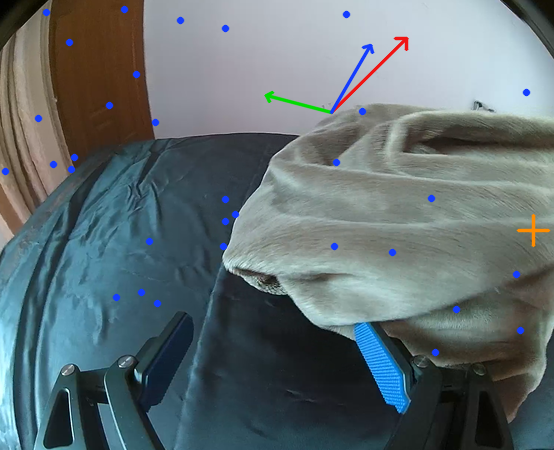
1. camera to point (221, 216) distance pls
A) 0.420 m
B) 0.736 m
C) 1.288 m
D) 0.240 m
D)
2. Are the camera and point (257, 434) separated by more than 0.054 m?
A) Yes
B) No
A)
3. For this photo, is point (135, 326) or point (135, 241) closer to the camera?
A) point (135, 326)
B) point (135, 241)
A)
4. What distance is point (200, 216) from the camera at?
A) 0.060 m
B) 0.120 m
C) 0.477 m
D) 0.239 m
D)
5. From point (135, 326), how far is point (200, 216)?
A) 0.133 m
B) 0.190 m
A)
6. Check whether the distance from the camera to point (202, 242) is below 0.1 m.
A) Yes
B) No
B)
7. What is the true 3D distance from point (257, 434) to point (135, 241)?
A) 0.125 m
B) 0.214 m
B)
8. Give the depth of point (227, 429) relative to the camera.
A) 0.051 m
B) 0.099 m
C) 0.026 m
B)
